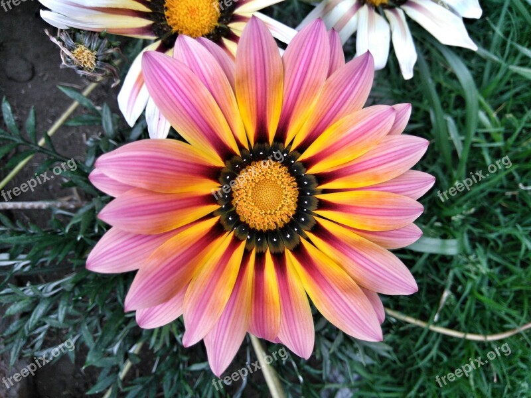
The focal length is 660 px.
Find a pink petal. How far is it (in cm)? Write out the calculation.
Pixel: (259, 81)
Edges: (254, 16), (262, 140)
Span in pixels = √((262 - 254)² + (140 - 16)²) = 124 px
True span ≈ 2.7 cm
Depth = focal length × true span / span in pixels = 660 × 2.7 / 124 = 14.4 cm
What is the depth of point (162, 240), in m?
0.14
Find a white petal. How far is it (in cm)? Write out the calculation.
Pixel: (135, 89)
Edges: (127, 123), (150, 44)
Span in pixels = √((150 - 127)² + (123 - 44)²) = 82 px
True span ≈ 2.0 cm
Depth = focal length × true span / span in pixels = 660 × 2.0 / 82 = 16.1 cm
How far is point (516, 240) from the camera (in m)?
0.23
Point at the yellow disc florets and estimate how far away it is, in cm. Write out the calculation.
Pixel: (265, 196)
Edges: (264, 160), (267, 230)
Span in pixels = √((267 - 264)² + (230 - 160)²) = 70 px
True span ≈ 1.7 cm
Depth = focal length × true span / span in pixels = 660 × 1.7 / 70 = 16.0 cm
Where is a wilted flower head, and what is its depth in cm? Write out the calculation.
Pixel: (87, 54)
Edges: (44, 30), (117, 70)
Span in pixels = √((117 - 44)² + (70 - 30)²) = 83 px
True span ≈ 2.0 cm
Depth = focal length × true span / span in pixels = 660 × 2.0 / 83 = 15.9 cm
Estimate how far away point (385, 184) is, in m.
0.15
